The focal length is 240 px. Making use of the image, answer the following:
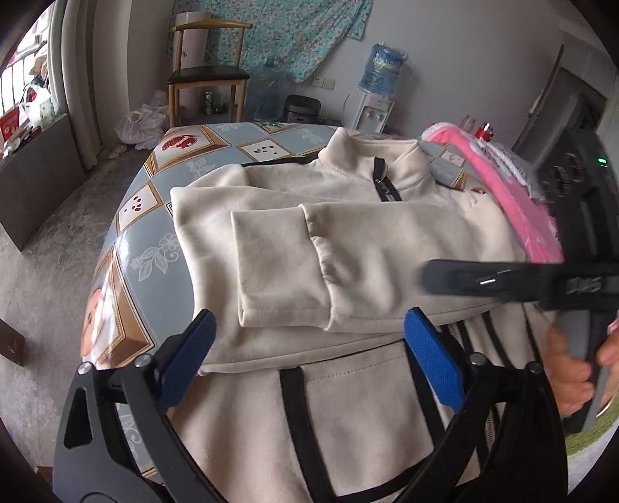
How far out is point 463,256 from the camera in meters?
0.240

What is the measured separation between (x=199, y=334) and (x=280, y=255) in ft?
0.342

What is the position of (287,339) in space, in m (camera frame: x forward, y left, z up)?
(0.152, 0.015, -0.063)

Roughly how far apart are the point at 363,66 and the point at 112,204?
1.844m

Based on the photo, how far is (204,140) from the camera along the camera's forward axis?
12.96 inches

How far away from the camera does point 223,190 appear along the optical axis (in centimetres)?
23.3

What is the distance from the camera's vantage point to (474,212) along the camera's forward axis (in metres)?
0.342

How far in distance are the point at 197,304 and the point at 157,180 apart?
202mm

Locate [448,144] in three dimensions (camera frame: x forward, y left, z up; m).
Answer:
(0.548, -0.394, 0.290)

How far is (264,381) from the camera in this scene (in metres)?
0.141

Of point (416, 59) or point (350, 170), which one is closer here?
point (350, 170)

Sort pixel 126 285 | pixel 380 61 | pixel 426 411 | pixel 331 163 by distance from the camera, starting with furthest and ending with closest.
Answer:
pixel 380 61
pixel 331 163
pixel 126 285
pixel 426 411

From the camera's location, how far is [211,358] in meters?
0.131

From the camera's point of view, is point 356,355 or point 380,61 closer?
point 356,355

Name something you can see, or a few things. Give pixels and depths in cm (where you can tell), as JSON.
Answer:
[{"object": "pink garment", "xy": [518, 201]}, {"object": "sleeve cuff", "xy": [279, 271], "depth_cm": 17.7}, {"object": "wooden chair", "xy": [209, 74], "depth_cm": 84.9}, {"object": "water dispenser", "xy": [377, 105]}, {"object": "grey floor", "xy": [58, 240]}, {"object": "patterned cloth", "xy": [147, 217], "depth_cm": 21.4}]

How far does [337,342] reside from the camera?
16.7cm

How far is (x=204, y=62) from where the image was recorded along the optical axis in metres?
1.135

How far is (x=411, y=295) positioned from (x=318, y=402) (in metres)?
0.119
